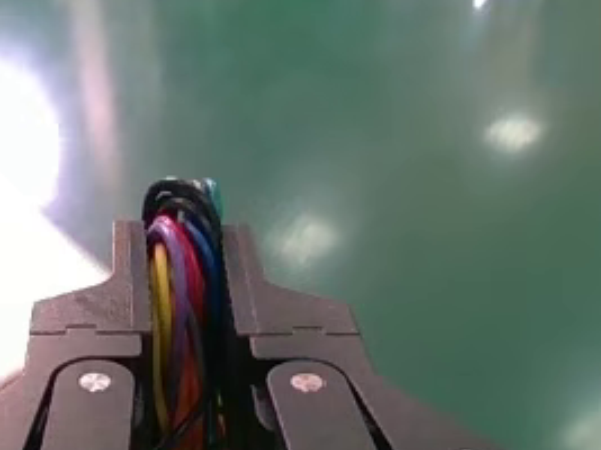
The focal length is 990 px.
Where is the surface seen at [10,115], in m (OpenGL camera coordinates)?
(-0.766, 0.289, -2.510)

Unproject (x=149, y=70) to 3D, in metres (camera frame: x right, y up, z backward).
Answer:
(-0.418, 0.423, -2.676)

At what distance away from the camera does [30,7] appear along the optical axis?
313.8 cm

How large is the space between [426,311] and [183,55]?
1.250 metres

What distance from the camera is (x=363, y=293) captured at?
73.42 inches

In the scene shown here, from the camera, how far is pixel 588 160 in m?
2.194

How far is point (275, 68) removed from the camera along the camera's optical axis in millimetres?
2644

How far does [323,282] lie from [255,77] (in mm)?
877

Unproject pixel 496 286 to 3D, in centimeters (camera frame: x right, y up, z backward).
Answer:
(34.2, -11.3, -186.8)

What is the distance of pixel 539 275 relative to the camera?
1.889 m

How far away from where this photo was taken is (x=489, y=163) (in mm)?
2213

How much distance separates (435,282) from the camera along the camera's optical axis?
74.14 inches

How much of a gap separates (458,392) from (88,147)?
113.5cm

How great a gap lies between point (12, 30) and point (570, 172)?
1.743 m

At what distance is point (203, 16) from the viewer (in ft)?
9.691

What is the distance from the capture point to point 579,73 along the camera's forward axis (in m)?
2.519

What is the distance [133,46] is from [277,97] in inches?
21.94

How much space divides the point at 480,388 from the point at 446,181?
617 mm
